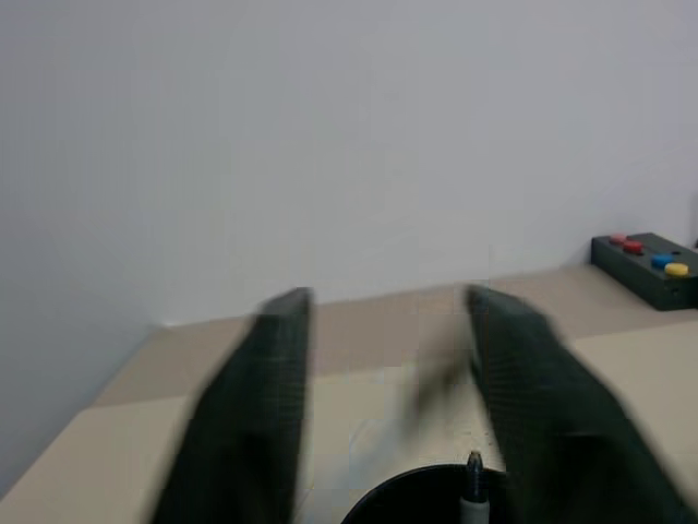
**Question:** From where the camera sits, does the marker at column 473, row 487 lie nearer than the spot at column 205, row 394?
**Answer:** no

